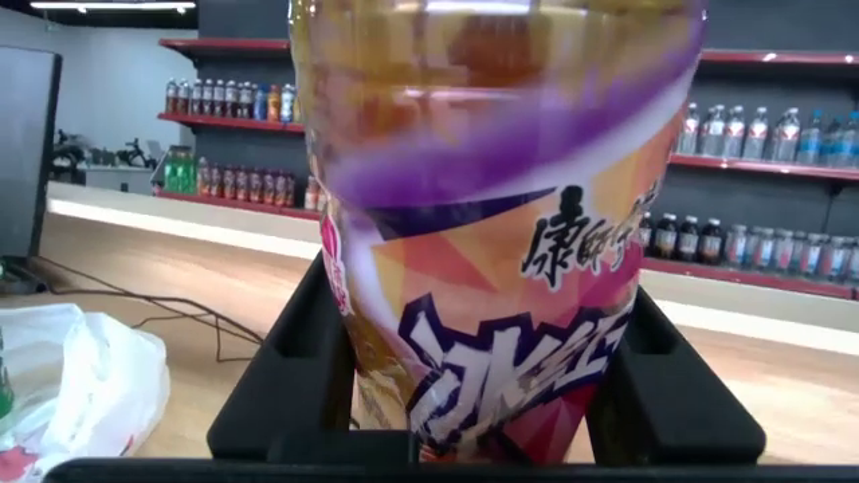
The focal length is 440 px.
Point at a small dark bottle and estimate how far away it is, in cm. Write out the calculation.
Pixel: (687, 242)
Opposite edges: (685, 261), (691, 216)
Size in the image = sqrt((691 - 685)^2 + (261 - 216)^2) = 45 px
Physical size: about 17.4 cm
Depth = focal length * physical size / size in the image = 440 * 17.4 / 45 = 170.1 cm
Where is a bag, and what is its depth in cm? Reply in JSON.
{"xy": [85, 383], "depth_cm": 39.1}
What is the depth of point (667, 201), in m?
1.79
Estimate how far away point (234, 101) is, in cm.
203.7
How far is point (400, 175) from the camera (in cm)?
6.0
